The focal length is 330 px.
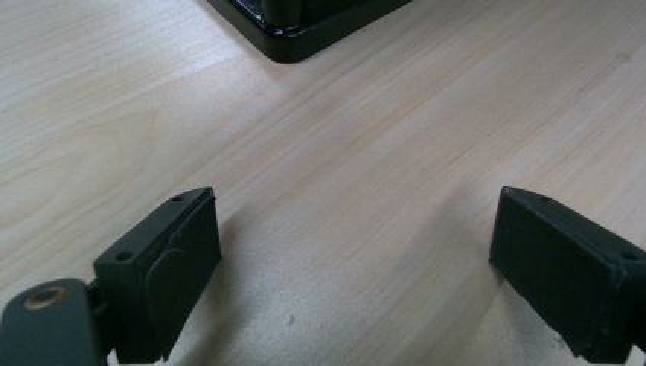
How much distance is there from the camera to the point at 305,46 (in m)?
0.136

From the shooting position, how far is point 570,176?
0.115m

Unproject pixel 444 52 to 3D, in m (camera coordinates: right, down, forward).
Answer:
(0.053, -0.057, 0.144)

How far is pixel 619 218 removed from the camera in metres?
0.108

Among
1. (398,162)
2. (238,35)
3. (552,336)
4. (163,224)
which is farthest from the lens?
(238,35)

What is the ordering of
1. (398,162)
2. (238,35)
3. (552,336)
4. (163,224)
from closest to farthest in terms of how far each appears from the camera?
(163,224), (552,336), (398,162), (238,35)

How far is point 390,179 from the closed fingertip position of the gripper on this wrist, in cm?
1.6

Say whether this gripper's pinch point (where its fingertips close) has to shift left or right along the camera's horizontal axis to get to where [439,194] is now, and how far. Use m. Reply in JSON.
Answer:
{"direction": "right", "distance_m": 0.030}

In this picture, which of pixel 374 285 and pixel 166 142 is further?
pixel 166 142

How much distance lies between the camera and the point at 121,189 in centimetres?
11.2

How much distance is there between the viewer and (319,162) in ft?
0.385

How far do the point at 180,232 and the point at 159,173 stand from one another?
0.054 metres

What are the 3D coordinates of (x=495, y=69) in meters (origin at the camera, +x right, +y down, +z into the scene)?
(0.073, -0.048, 0.139)

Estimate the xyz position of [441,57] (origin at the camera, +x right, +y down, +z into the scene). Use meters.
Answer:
(0.051, -0.055, 0.143)

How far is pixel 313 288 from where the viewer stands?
97mm

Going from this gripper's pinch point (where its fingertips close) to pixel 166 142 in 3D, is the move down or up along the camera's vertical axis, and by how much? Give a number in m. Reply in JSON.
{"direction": "up", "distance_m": 0.022}

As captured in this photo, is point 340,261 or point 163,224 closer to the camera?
point 163,224

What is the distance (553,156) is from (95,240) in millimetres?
159

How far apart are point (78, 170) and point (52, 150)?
0.048 feet

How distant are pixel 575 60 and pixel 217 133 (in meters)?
0.154

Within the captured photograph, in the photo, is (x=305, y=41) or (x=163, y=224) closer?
(x=163, y=224)

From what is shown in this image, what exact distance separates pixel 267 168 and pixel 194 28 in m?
0.084

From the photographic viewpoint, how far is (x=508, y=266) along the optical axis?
0.270ft

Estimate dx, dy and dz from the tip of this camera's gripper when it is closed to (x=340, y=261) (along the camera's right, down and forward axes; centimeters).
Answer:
(-0.4, 1.6, -1.3)

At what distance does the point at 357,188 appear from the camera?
11.3cm

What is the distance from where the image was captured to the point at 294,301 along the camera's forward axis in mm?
96

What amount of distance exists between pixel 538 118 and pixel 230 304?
0.129 m
